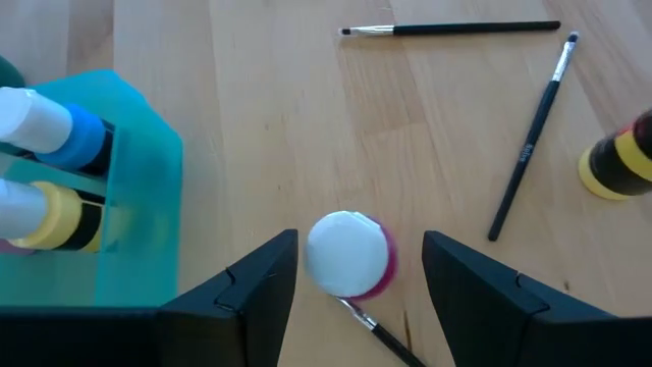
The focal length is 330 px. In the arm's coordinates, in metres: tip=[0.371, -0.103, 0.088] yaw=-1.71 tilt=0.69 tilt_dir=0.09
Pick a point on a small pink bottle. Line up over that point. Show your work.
Small pink bottle: pixel (351, 255)
Where the gripper would land: (359, 244)
Error right in the image ≈ -0.001 m
Error up in the image ≈ -0.004 m
Image right, in the arm's axes = (cos(yaw), sin(yaw)) = (cos(-1.71), sin(-1.71)) = (-0.139, -0.990)
Image up, in the arm's axes = (-sin(yaw), cos(yaw)) = (0.990, -0.139)
Move = error right × image right + error up × image up = -0.001 × (-0.139, -0.990) + (-0.004) × (0.990, -0.139) = (-0.004, 0.002) m
Target = tip + move = (0.371, -0.103) + (-0.004, 0.002) = (0.367, -0.101) m
Length of the move = √((-0.004)² + 0.002²) = 0.004 m
Lined up before the move (within 0.02 m)? 0.004 < 0.02, so yes
